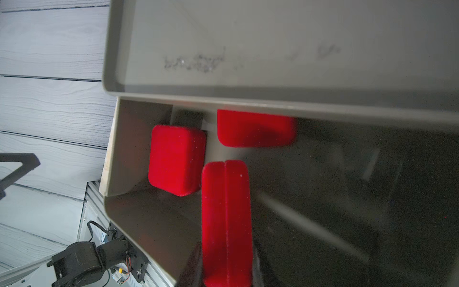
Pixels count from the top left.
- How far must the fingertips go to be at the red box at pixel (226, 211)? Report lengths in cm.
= 3.5
